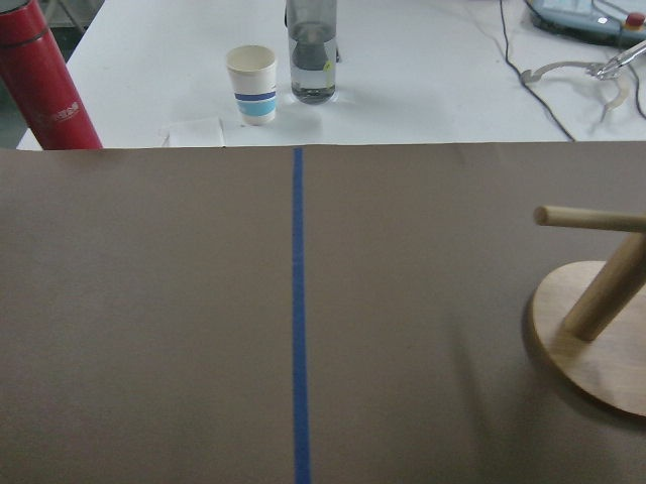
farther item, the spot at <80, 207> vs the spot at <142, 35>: The spot at <142, 35>
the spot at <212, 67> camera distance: 775 millimeters
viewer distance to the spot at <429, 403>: 315 millimeters
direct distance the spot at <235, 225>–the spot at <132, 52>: 556 millimeters
